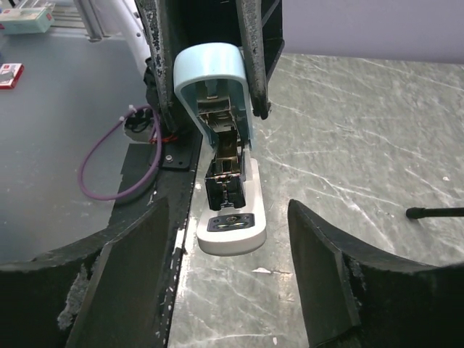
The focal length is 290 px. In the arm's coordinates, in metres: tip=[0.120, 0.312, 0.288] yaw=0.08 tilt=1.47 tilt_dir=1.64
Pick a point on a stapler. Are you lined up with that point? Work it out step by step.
Stapler: pixel (217, 94)
Spot straight below the gripper: (226, 207)
Gap right in the picture ≈ -0.004 m
Gap up in the picture ≈ 0.017 m
Picture right, in the arm's axes = (cos(yaw), sin(yaw)) = (cos(0.08), sin(0.08)) = (0.997, 0.080)
Picture up, in the arm's axes = (-sin(yaw), cos(yaw)) = (-0.080, 0.997)
Move = gap right × picture right + gap up × picture up = -0.004 × (0.997, 0.080) + 0.017 × (-0.080, 0.997) = (-0.005, 0.017) m
Target = tip + move = (0.120, 0.312) + (-0.005, 0.017) = (0.115, 0.329) m
Distance to move = √((-0.005)² + 0.017²) = 0.018 m
Lined up (within 0.02 m)? 0.018 < 0.02, so yes
